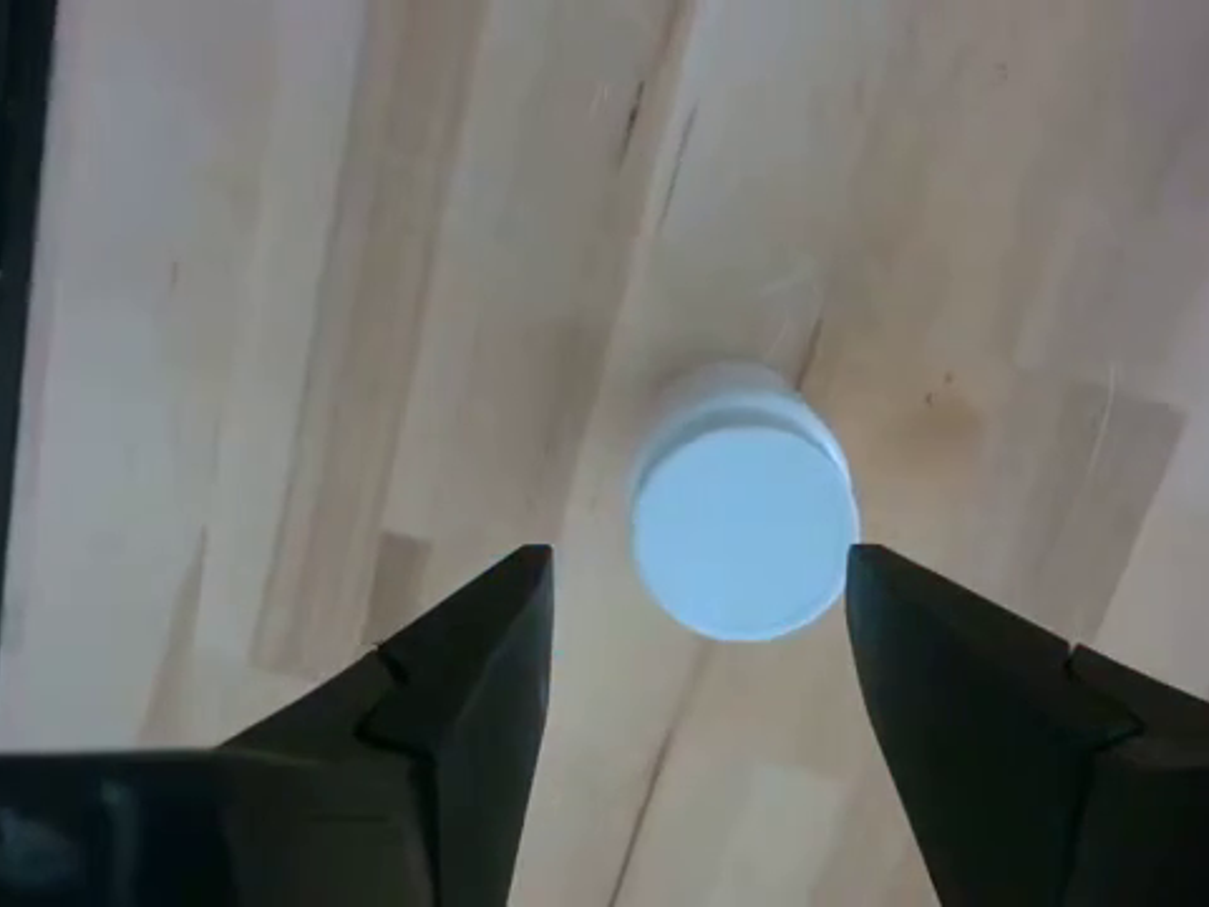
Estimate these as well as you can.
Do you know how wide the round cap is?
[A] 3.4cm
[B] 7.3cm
[A] 3.4cm
